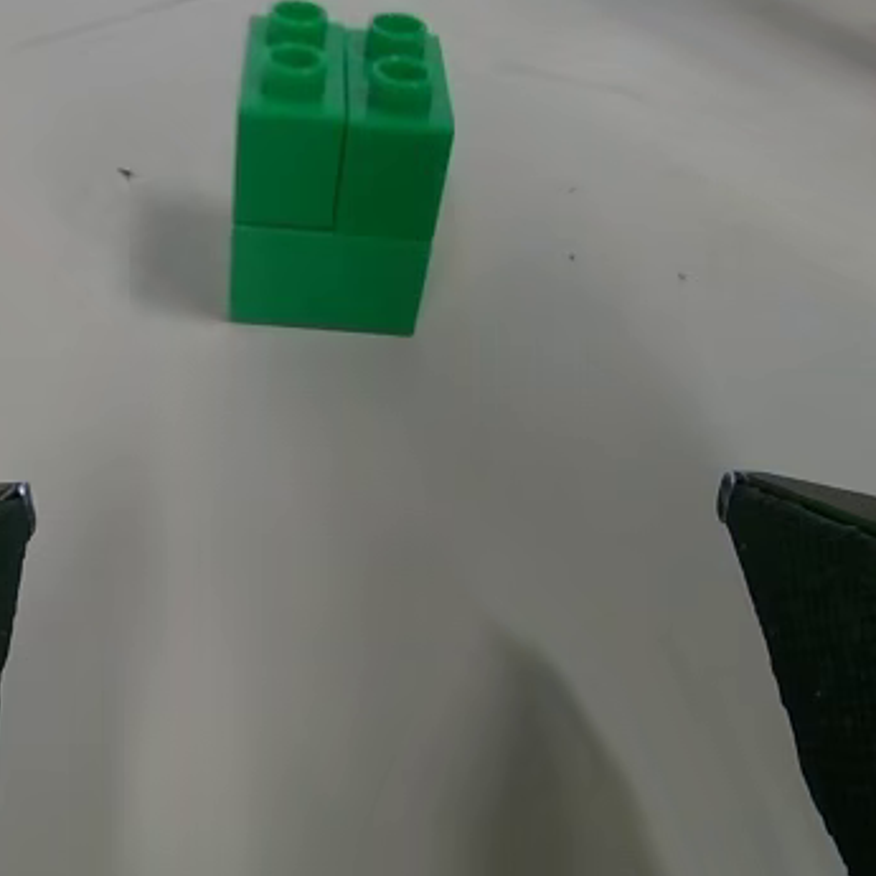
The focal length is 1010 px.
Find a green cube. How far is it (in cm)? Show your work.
Location: (295, 79)
Endpoints: (238, 109), (345, 118)
Size in the image = √((345 − 238)² + (118 − 109)²) = 107 px
Physical size ≈ 1.5 cm
Depth = focal length × physical size ÷ size in the image = 1010 × 1.5 ÷ 107 = 14.2 cm
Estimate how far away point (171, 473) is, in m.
0.149
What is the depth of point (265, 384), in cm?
16.5
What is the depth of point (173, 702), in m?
0.121
